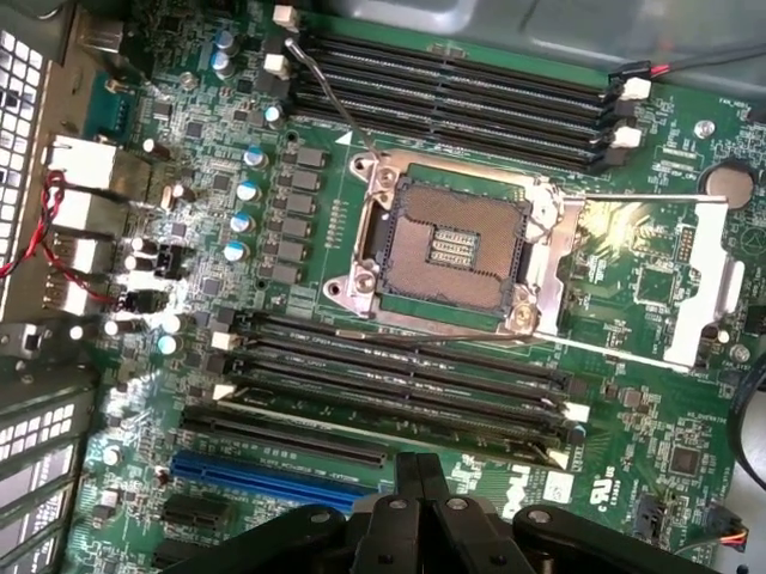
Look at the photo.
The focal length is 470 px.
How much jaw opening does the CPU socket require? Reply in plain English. 59 millimeters wide.
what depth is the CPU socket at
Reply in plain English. The depth is 208 millimeters.
